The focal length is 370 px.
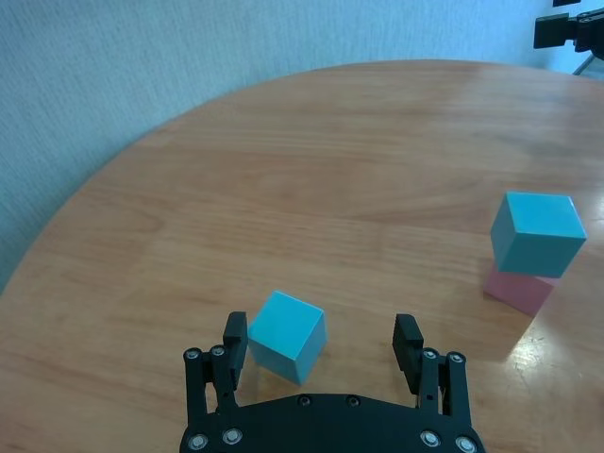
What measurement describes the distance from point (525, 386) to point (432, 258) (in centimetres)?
8.9

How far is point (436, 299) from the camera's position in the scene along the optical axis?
0.220 meters

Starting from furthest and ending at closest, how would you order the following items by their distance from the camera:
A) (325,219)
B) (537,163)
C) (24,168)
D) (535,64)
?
(535,64) > (24,168) > (537,163) > (325,219)

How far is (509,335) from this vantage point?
0.199m

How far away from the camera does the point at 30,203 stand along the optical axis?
35.8 centimetres

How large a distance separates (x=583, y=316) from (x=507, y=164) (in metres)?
0.144

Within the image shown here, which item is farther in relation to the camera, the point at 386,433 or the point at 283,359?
the point at 283,359

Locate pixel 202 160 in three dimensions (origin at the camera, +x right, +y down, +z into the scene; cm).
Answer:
(-9.2, -6.7, 35.6)

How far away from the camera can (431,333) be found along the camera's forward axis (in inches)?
8.05

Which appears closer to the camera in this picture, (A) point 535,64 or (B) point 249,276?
(B) point 249,276

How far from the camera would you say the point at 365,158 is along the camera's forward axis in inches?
13.03

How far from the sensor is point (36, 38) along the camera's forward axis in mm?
308

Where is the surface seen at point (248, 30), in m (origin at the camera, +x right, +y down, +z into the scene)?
(-0.060, -0.244, 0.449)

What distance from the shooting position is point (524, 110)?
1.178 ft

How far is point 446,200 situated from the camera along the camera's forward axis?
281 millimetres

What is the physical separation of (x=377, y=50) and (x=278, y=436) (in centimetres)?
67.6

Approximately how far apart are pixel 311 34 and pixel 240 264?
407mm

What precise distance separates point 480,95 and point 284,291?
12.22 inches

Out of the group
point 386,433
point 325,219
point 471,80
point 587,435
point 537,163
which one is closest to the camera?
point 386,433

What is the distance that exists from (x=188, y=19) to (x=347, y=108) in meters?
0.194

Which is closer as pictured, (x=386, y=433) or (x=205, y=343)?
(x=386, y=433)

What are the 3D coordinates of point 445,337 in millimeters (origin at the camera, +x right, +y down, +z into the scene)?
(81, 59, 202)

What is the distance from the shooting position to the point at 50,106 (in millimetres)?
336
